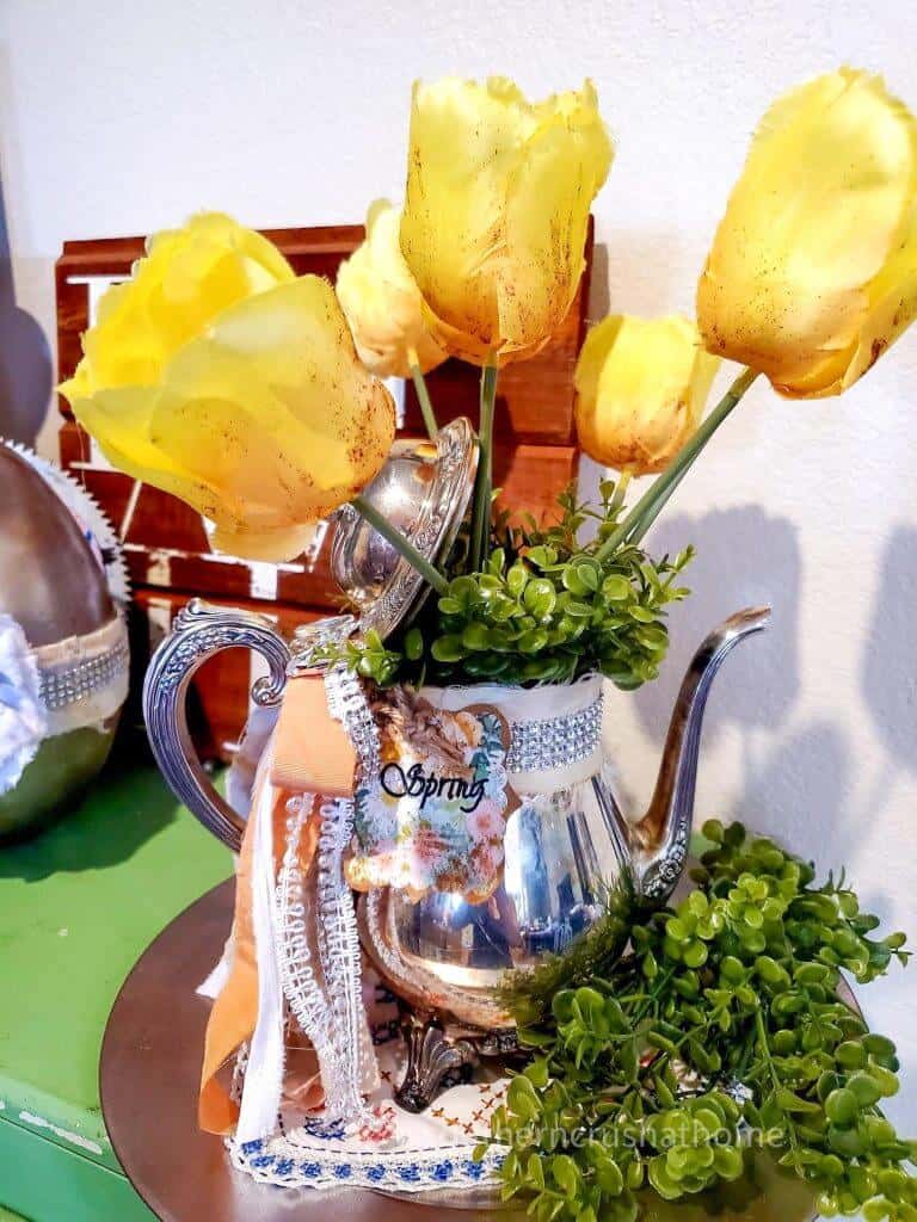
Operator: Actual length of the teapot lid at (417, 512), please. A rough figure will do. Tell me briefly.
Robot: Physically, the teapot lid at (417, 512) is about 9 centimetres in length.
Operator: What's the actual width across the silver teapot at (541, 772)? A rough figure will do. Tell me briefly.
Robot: In reality, the silver teapot at (541, 772) is 24 centimetres wide.
